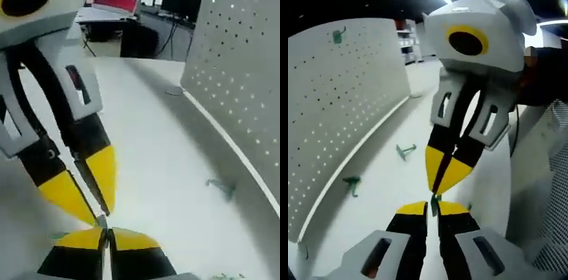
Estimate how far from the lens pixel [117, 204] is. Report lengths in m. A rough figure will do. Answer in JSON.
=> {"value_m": 0.21}
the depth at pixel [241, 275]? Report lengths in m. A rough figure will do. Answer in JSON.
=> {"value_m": 0.16}
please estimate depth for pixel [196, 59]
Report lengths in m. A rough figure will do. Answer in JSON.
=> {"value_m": 0.39}
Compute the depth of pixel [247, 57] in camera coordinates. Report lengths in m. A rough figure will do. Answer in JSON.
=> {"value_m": 0.27}
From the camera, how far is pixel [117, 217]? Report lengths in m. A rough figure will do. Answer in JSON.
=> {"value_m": 0.19}
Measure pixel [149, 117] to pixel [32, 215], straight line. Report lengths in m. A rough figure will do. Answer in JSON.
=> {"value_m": 0.25}
